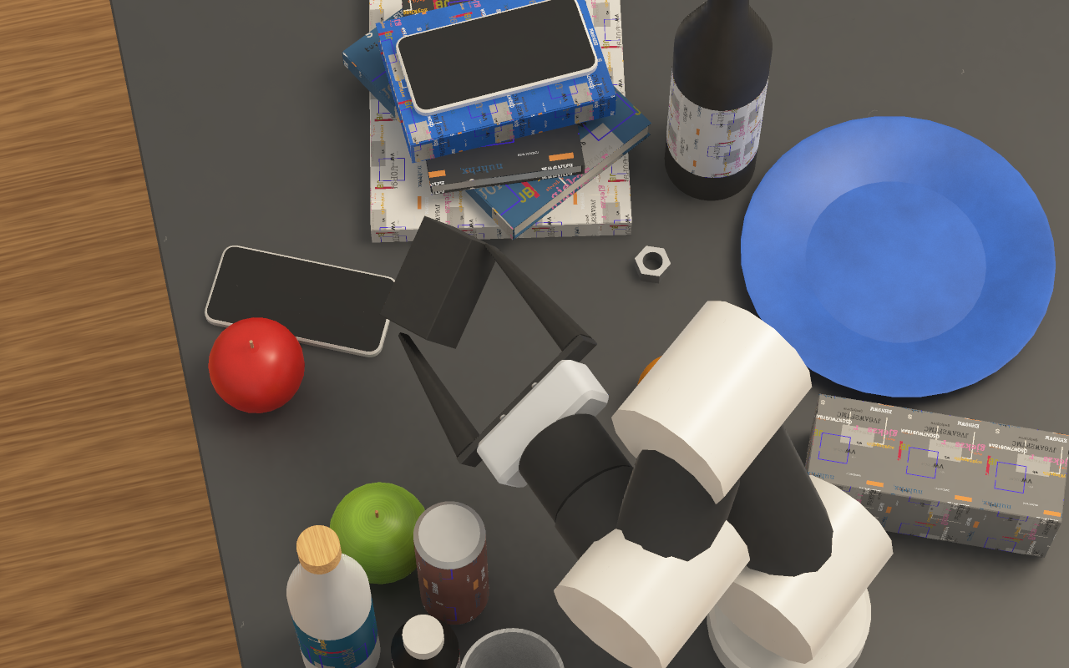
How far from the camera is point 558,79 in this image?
215.9 cm

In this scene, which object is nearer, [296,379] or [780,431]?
[780,431]

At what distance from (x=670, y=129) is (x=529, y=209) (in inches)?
5.15

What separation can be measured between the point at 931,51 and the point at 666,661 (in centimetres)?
69.2

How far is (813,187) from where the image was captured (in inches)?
87.17

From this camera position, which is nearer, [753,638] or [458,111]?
[753,638]

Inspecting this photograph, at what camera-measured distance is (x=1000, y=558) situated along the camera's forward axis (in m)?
2.087

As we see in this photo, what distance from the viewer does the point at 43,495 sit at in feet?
9.141

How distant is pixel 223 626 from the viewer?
8.942 ft

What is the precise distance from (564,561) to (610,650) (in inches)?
8.56

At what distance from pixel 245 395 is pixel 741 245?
42.2 cm

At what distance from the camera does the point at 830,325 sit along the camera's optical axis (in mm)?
2165

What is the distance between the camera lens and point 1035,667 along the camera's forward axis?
2.050 meters

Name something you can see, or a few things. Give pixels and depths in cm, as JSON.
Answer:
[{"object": "phone", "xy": [496, 56], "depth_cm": 216.6}, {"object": "box", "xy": [438, 283], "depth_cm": 197.3}]

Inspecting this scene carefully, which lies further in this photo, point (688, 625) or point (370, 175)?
point (370, 175)

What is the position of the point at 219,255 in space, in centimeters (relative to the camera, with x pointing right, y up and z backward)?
(-25.9, 6.5, -220.1)

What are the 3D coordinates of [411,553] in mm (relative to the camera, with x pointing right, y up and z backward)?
(-93, -166, -2034)

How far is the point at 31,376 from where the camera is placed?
9.329 feet
